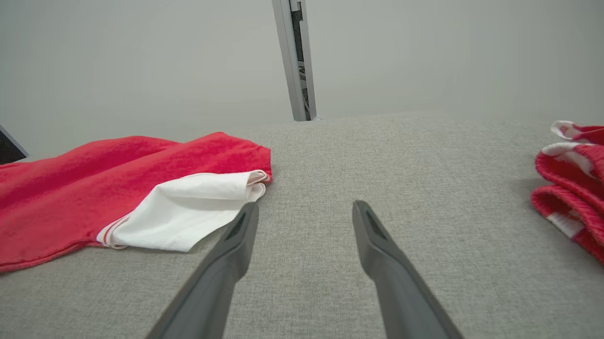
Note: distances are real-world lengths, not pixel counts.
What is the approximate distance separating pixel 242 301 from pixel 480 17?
0.682m

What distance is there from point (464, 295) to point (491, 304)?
0.047 ft

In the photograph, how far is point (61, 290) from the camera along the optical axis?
0.171 m

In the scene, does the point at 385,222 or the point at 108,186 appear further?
the point at 108,186

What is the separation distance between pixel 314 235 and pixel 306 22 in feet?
1.716

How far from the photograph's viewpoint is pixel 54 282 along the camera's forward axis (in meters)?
0.178

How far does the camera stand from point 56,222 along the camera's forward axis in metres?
0.203

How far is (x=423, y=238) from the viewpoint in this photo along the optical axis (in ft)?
0.546

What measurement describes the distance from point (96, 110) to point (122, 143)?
0.608m

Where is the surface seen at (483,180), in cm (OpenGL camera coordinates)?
(16.4, 0.6, -20.5)

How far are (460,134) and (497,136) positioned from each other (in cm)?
3.8

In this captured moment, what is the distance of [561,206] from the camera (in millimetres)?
161

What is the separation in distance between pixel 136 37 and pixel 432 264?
74.5 cm

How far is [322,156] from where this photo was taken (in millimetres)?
265

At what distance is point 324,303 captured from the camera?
0.142 m

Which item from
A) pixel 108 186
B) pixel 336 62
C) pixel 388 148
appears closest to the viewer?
pixel 108 186

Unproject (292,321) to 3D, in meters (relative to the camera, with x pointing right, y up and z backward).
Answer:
(-0.005, -0.080, -0.136)

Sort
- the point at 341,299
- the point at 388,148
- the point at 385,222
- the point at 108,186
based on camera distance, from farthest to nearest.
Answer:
the point at 388,148 → the point at 108,186 → the point at 385,222 → the point at 341,299

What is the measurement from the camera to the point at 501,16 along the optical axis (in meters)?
0.465

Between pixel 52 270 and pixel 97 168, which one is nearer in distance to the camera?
pixel 52 270

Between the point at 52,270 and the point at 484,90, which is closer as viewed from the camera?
the point at 52,270

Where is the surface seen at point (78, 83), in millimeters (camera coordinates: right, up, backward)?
(-614, 287, -620)

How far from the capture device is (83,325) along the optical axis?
0.489 ft
